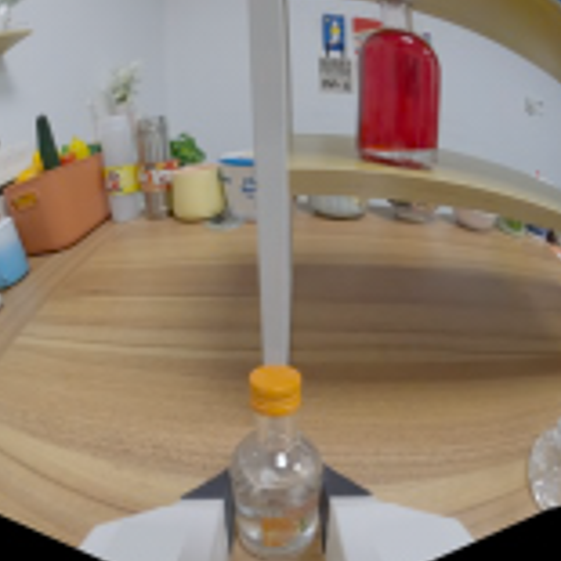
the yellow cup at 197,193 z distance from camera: 51.1cm.
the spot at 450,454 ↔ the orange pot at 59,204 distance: 60.7cm.
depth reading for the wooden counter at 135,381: 22.3cm.
